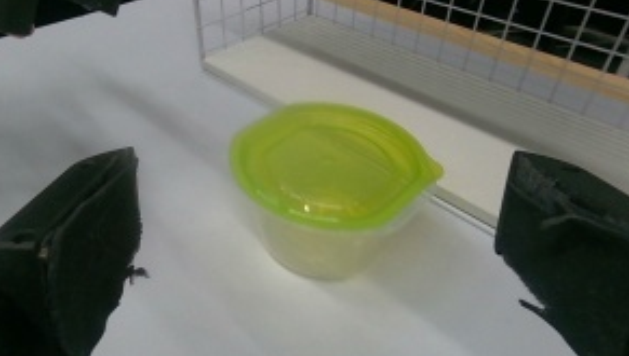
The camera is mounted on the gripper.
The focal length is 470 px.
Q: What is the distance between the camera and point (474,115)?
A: Around 15.0 inches
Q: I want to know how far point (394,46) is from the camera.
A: Around 18.5 inches
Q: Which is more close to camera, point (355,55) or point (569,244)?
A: Point (569,244)
